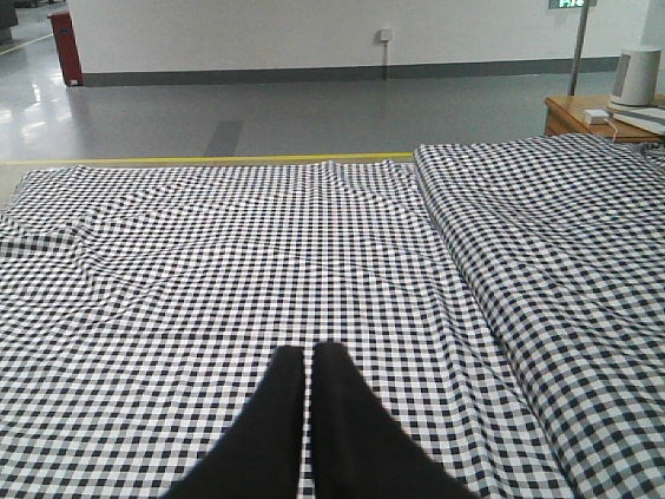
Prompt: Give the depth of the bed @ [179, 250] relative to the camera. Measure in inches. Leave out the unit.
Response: 43.4

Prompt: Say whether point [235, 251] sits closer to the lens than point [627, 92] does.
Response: Yes

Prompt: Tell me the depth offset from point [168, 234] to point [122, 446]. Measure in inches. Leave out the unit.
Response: -19.1

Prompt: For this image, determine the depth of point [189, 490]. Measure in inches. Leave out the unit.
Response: 2.8

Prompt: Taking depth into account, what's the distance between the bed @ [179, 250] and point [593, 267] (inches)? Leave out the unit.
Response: 28.0

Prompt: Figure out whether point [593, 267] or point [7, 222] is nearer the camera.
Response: point [593, 267]

